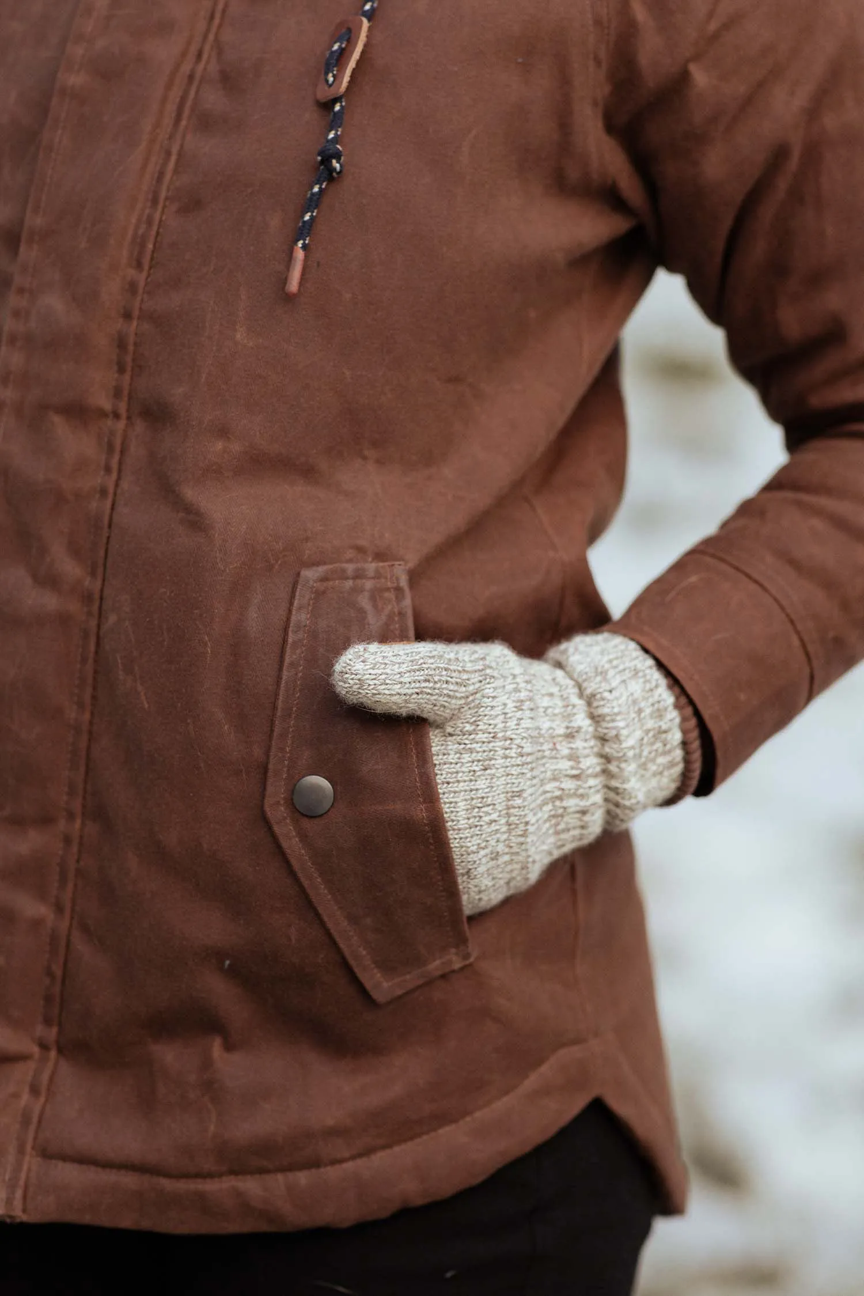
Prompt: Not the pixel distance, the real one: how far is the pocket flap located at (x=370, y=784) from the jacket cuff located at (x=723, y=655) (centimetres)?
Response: Around 17.4 cm.

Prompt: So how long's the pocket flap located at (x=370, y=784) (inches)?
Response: Around 6.8 in.

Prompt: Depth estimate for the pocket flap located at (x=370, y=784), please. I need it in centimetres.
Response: Around 81.0 cm.

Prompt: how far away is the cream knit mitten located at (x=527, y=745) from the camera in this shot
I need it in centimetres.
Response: Around 83.7 cm.

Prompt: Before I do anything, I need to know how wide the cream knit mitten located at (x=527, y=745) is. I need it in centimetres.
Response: Around 11.3 cm.

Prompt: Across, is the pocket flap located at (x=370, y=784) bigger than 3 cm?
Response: Yep.

